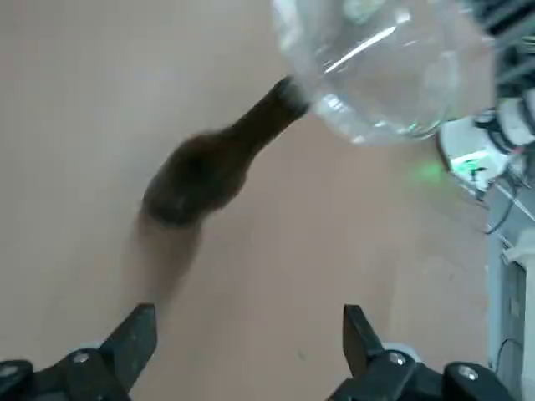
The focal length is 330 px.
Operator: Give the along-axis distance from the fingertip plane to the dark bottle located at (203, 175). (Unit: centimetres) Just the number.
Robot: 16.7
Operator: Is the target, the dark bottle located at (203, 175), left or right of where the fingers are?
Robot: left
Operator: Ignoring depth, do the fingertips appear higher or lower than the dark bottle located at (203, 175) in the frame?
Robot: lower
